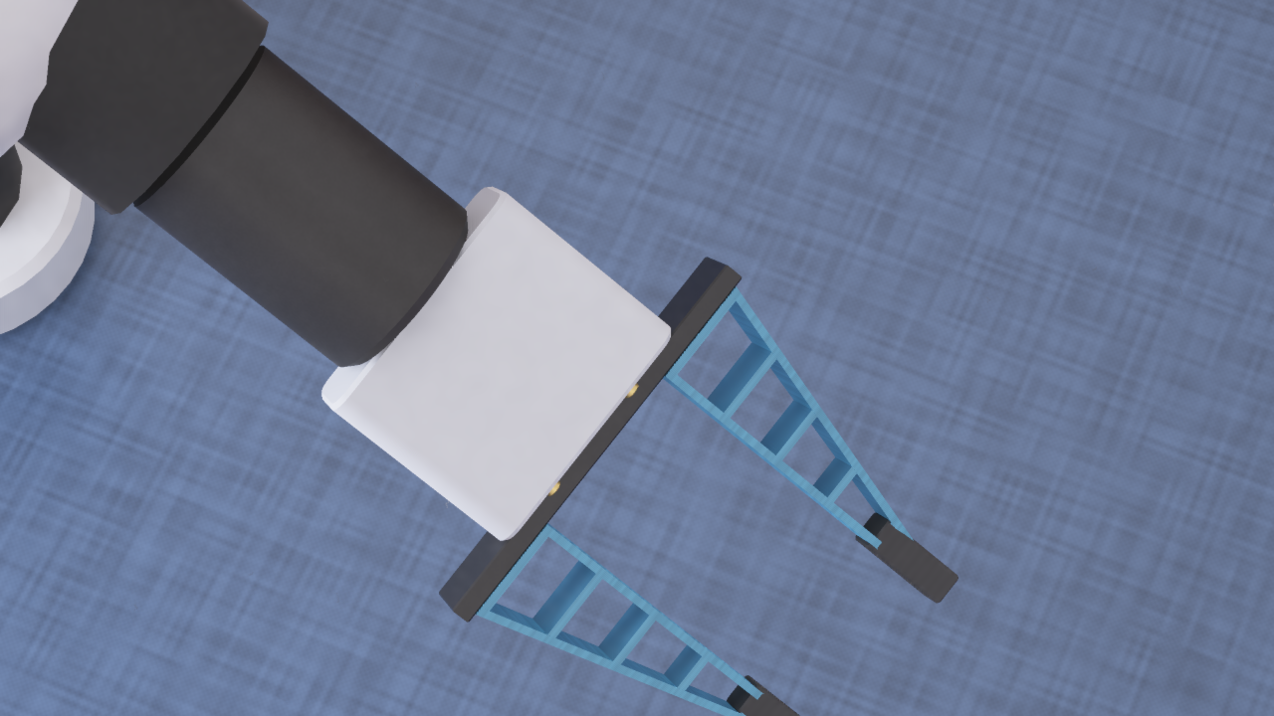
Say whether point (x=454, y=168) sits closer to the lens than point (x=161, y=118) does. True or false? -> false
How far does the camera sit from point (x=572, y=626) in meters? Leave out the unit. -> 1.20
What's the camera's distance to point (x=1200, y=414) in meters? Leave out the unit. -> 1.24
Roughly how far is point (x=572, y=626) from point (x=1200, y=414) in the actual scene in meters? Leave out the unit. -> 0.26
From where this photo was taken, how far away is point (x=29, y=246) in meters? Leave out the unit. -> 1.23
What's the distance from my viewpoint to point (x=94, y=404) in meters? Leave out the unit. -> 1.24
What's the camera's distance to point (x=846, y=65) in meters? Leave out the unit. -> 1.31
